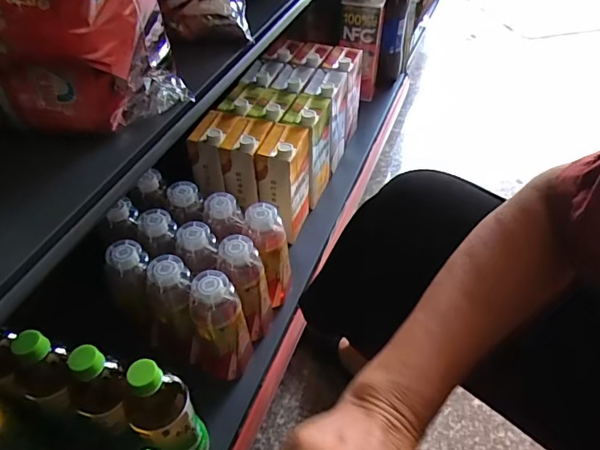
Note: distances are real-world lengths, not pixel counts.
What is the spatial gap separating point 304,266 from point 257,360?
208mm

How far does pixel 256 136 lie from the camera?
2.557 feet

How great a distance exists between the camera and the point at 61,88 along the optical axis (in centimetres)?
35.1

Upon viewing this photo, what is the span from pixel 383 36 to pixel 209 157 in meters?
0.642

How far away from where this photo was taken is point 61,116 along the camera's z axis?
0.361 metres

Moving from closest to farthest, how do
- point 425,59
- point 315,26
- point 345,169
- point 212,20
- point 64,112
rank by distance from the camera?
point 64,112 < point 212,20 < point 345,169 < point 315,26 < point 425,59

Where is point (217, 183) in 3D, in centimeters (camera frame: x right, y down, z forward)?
(-15.0, -7.6, 82.9)

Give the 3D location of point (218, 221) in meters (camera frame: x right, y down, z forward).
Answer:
(-0.123, -0.005, 0.694)

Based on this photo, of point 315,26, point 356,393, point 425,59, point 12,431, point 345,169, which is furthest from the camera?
point 425,59

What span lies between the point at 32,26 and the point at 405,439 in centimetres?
36.8

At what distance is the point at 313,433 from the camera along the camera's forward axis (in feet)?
0.859

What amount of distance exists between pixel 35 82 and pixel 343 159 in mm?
781

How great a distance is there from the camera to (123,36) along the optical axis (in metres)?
0.356

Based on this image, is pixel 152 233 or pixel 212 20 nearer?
pixel 212 20

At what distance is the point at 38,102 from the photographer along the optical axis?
1.157ft

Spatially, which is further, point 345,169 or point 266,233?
point 345,169

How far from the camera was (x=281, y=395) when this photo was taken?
81.7cm

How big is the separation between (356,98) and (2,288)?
2.976 ft

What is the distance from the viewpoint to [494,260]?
1.113 feet

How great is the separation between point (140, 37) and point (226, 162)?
41.9cm

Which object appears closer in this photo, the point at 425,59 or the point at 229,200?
the point at 229,200

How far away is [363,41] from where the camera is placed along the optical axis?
3.738ft

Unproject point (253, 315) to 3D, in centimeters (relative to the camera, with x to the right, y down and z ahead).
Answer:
(-6.8, 13.3, 67.4)
